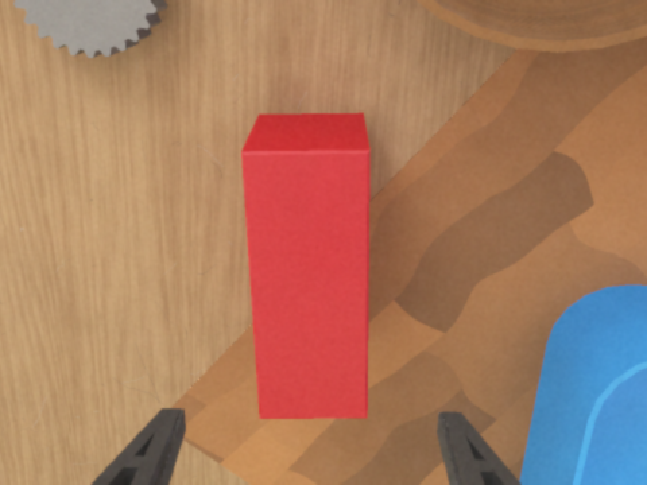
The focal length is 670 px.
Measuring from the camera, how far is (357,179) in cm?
20.4

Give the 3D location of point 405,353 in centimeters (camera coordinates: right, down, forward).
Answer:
(3.5, 4.8, 29.0)

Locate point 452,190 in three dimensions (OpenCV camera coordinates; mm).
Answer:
(50, -20, 260)

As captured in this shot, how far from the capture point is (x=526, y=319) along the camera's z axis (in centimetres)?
28.3

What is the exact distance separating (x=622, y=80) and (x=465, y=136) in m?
0.059

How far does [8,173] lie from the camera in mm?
261

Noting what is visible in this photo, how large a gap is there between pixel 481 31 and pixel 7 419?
0.264 m

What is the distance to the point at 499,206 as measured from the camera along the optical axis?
10.34 inches

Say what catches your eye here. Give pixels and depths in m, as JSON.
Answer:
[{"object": "block", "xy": [309, 263], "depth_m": 0.216}]

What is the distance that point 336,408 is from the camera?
0.780 ft

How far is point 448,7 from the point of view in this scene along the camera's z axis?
192mm

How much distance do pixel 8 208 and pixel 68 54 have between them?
0.222 ft

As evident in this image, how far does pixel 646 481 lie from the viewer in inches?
12.29

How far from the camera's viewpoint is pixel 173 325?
287 mm

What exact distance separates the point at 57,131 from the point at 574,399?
0.220m
